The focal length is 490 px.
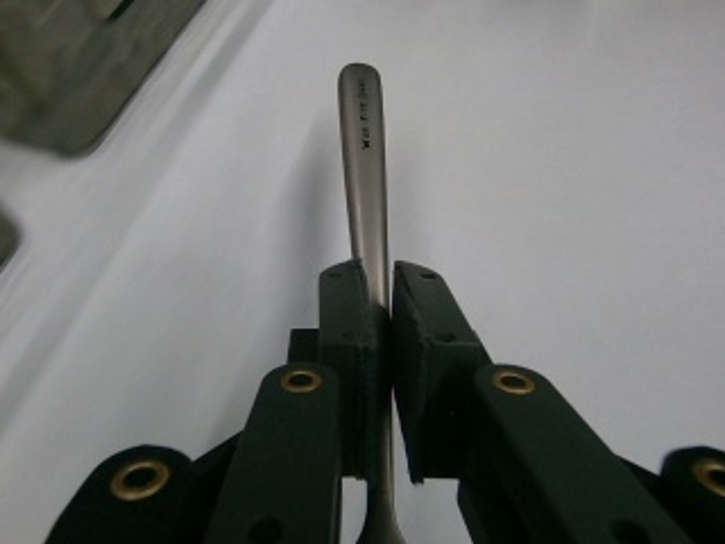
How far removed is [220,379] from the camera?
140mm

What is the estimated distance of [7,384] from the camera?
135 mm

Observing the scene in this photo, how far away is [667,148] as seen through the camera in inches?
7.84

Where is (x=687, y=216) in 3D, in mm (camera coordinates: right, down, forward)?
(116, -20, 182)

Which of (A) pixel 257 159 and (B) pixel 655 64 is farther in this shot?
(B) pixel 655 64

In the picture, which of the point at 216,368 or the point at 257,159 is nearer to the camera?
the point at 216,368

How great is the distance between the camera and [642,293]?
6.47 inches

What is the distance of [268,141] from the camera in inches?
7.40

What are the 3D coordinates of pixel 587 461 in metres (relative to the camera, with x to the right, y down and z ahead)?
(0.026, 0.022, 0.058)

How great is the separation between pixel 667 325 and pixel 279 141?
147 millimetres

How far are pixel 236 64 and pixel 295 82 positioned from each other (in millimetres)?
28

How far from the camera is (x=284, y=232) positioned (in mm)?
168

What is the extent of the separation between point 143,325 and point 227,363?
0.097ft

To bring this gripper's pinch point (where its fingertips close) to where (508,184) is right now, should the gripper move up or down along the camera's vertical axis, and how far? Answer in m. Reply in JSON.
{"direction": "up", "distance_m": 0.040}

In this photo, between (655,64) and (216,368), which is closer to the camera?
(216,368)

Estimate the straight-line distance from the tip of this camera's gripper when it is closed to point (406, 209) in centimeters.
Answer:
7.0

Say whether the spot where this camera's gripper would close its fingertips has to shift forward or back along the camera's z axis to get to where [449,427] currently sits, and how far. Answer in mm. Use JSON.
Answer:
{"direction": "back", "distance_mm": 34}

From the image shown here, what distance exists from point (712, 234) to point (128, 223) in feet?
0.669

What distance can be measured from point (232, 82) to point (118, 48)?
45mm

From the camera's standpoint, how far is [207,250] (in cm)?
16.2

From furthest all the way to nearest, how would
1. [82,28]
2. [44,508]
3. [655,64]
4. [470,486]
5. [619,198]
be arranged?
[655,64] → [619,198] → [82,28] → [44,508] → [470,486]

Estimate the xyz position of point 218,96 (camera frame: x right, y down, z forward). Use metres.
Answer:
(-0.060, -0.072, 0.199)

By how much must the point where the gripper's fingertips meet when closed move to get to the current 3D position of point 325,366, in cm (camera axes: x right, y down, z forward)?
(-0.8, 0.7, -3.9)

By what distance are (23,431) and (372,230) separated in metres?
0.110

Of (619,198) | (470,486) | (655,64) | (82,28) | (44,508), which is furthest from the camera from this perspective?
(655,64)

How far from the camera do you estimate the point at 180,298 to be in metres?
0.152

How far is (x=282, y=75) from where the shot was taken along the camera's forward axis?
0.208 m
